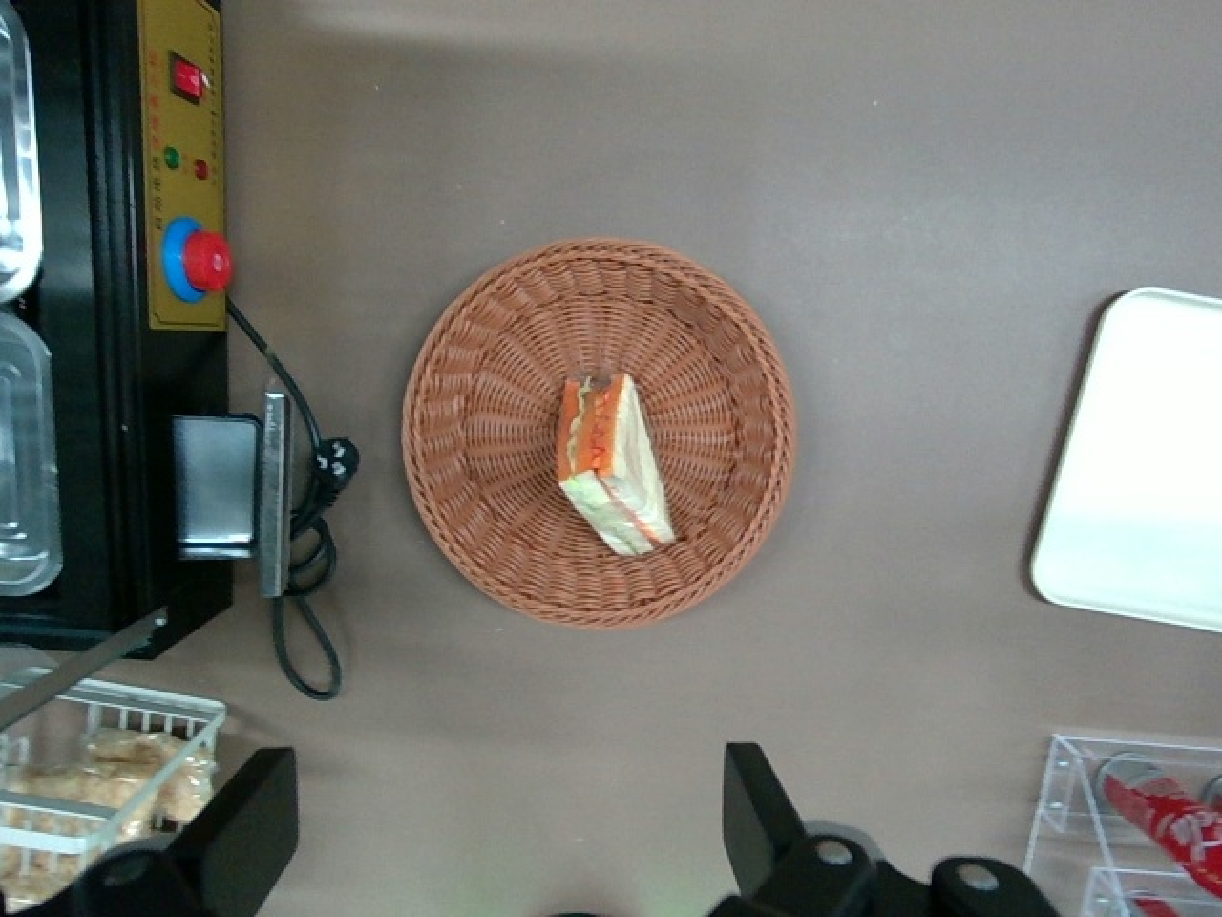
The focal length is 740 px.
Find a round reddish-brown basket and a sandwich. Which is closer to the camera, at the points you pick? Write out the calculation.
Round reddish-brown basket: pixel (480, 518), depth: about 59.1 cm
Sandwich: pixel (611, 465), depth: about 47.3 cm
Comparison: 47.3 < 59.1
Closer to the camera: sandwich
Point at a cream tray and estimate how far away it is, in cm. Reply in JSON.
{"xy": [1146, 461], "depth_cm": 60.0}
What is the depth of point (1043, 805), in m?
0.653
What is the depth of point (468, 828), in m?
0.659
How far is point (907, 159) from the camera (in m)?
0.567
